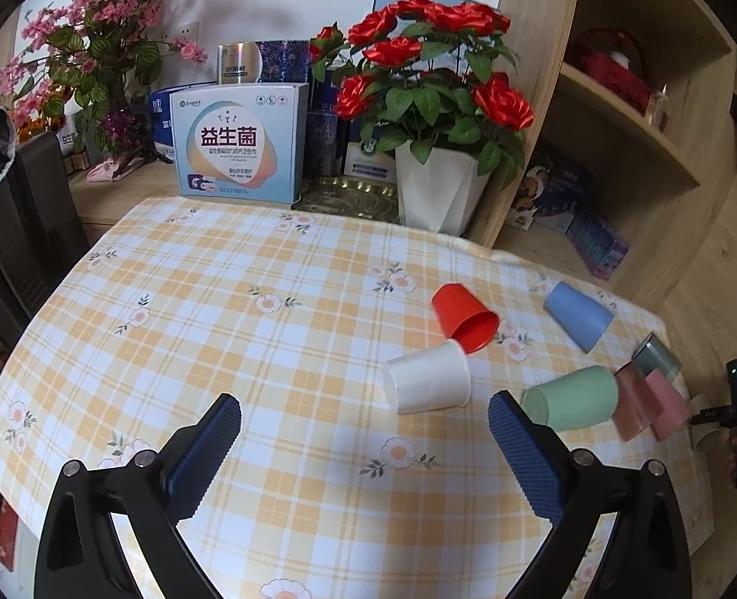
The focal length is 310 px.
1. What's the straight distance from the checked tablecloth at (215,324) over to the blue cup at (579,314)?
0.459 m
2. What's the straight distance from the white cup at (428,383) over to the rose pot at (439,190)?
0.296 m
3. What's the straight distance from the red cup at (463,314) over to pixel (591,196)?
0.704 m
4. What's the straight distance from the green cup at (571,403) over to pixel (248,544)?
0.307 m
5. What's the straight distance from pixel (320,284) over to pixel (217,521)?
0.281 m
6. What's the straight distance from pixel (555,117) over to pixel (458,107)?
0.480 m
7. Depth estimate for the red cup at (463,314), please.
0.294 m
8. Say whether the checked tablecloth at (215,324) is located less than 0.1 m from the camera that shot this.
Nope
